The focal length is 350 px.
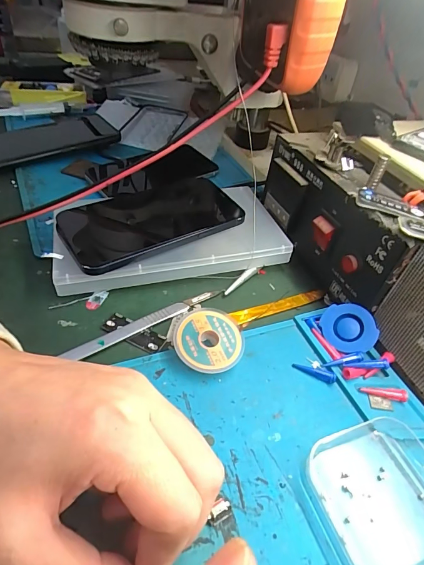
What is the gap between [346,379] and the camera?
0.746 ft

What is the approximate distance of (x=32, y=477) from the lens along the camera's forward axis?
0.120 m

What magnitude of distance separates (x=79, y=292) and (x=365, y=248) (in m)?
0.203

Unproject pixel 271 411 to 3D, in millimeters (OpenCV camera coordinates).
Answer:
(35, 77, 212)

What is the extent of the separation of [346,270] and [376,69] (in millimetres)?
443

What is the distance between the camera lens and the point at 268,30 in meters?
0.222

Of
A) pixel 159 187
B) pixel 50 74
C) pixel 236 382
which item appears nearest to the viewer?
pixel 236 382

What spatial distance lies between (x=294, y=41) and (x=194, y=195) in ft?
0.813

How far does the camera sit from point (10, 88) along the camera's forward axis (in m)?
0.494

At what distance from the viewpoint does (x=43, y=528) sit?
123mm

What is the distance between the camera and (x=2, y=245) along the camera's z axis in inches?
11.84

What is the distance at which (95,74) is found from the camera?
1.689 feet

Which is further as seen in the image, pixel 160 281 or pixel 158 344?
pixel 160 281

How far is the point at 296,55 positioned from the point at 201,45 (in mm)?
144

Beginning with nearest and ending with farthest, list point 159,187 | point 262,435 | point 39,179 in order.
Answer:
point 262,435 < point 39,179 < point 159,187

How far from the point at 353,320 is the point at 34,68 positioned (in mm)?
611

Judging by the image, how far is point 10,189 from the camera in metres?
0.362

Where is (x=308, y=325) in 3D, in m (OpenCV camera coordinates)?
(0.071, 0.031, 0.260)

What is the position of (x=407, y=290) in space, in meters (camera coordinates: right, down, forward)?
(0.126, 0.005, 0.228)

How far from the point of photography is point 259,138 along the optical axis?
1.437 ft

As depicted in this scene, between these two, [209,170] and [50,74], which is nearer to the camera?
[209,170]

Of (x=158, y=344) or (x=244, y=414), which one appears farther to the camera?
(x=158, y=344)

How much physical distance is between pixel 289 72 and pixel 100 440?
0.789 ft
